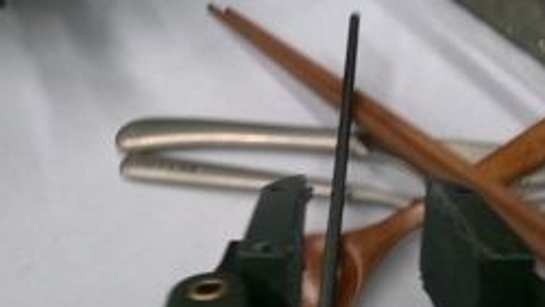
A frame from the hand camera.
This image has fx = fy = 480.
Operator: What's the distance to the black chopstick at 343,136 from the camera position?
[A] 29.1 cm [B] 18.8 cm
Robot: B
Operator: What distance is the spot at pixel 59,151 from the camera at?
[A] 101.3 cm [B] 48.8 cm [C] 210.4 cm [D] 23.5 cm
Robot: D
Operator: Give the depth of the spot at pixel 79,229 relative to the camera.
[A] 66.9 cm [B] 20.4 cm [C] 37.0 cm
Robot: B
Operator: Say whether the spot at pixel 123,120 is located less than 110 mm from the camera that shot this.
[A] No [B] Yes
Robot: A
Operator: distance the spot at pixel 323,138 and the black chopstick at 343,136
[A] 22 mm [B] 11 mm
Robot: B
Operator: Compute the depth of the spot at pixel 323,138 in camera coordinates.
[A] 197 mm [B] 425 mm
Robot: A
